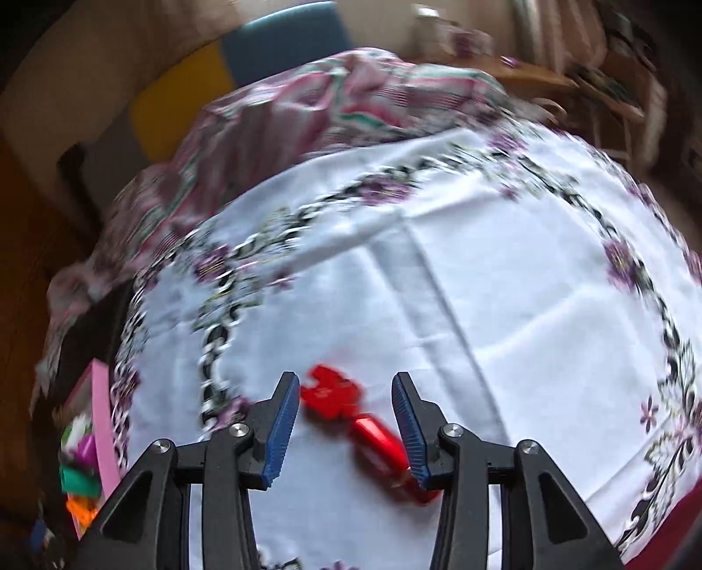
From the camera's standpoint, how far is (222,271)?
29.9 cm

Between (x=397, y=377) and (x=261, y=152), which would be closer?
(x=397, y=377)

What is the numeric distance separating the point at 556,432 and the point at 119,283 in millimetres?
689

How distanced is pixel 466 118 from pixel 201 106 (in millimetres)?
746

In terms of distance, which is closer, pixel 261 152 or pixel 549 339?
pixel 549 339

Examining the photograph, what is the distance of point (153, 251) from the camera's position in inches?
19.58

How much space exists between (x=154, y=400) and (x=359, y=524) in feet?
0.797

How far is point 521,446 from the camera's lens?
6.4 cm

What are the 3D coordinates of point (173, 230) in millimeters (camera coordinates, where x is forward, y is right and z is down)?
(510, -392, -174)

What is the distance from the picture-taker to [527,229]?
0.210 metres

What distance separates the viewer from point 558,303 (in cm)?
16.8

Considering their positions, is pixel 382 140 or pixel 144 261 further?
pixel 144 261

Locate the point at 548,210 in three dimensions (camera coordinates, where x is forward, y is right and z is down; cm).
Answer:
(21.3, 21.6, -10.2)

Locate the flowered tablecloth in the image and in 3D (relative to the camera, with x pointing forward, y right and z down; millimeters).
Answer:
(505, 285), at (191, 130, -17)

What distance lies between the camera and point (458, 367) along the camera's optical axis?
17.3 cm

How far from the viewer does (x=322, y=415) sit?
18.4 cm

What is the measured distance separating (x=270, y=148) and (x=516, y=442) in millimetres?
518

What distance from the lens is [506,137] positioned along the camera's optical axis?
0.290 meters
